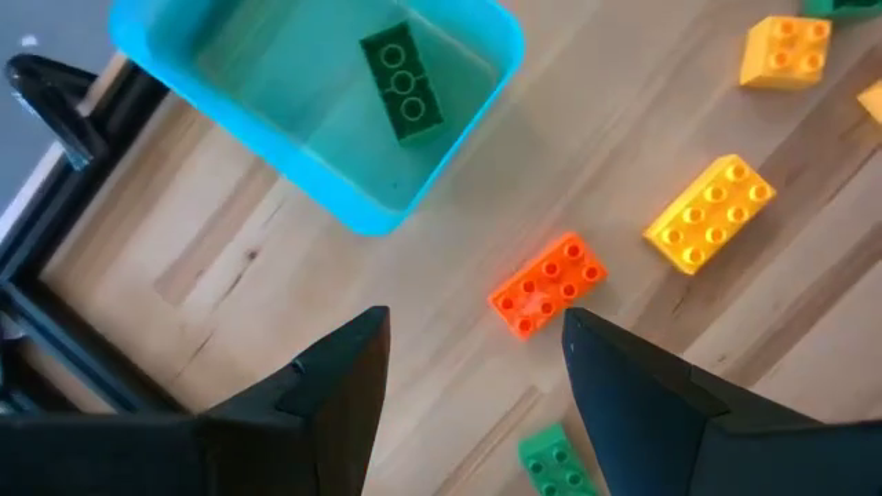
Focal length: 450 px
Q1. If the teal bin near [262, 61] stays put, does the gripper need to shift left to align with it?
a. No
b. Yes
A1. b.

Q2. If the gripper moves 110 millimetres straight forward, do its fingertips overshoot the position level with the teal bin near [262, 61]?
a. Yes
b. No
A2. b.

Q3. Is the yellow brick near [731, 193] right or left of the gripper's fingertips from this viewpoint?
a. right
b. left
A3. a.

